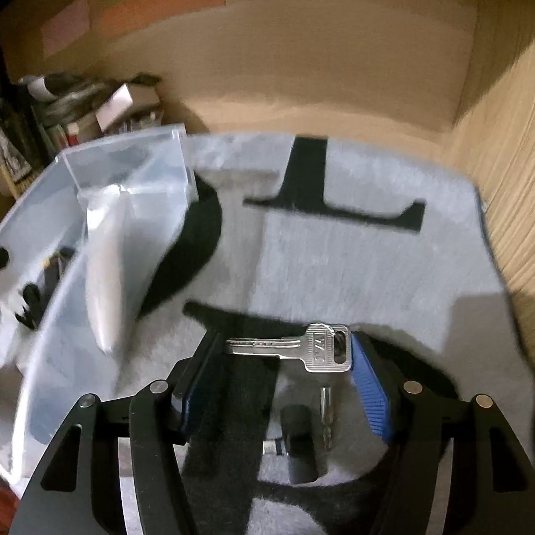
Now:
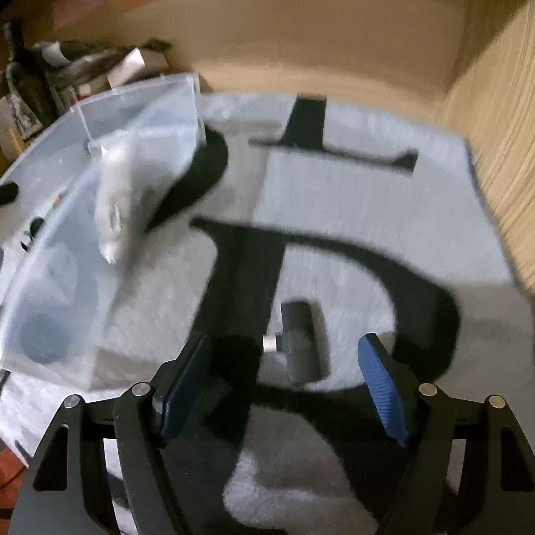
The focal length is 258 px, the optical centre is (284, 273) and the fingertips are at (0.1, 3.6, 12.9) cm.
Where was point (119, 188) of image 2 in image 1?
[110, 253]
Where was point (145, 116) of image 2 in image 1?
[133, 170]
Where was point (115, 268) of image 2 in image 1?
[111, 357]
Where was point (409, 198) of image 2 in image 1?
[416, 262]
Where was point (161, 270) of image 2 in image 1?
[157, 362]
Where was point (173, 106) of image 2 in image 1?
[161, 161]
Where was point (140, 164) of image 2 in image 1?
[130, 225]
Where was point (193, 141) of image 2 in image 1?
[184, 200]
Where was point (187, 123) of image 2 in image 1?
[177, 180]
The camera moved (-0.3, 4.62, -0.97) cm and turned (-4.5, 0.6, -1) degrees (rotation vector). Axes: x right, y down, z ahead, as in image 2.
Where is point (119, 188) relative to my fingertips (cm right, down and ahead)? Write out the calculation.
Same point in image 1: (110, 253)
Lens distortion: too large to triangulate
Depth by eye ≈ 16.3 cm
Right of the camera ≈ -12.9 cm
Down from the camera ≈ -6.7 cm
Offset = (right, down, depth) - fingertips = (-12.9, -6.7, 16.3) - (0.1, 3.6, 12.9) = (-13.0, -10.3, 3.4) cm
If I closed now, would that point be between the fingertips? no
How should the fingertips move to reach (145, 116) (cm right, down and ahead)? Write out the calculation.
Same point in image 1: (133, 170)
Lens distortion: too large to triangulate
Depth by eye ≈ 20.8 cm
Right of the camera ≈ -14.9 cm
Down from the camera ≈ -16.8 cm
Offset = (right, down, depth) - fingertips = (-14.9, -16.8, 20.8) - (0.1, 3.6, 12.9) = (-15.0, -20.4, 7.9) cm
If I closed now, would that point be between the fingertips? no
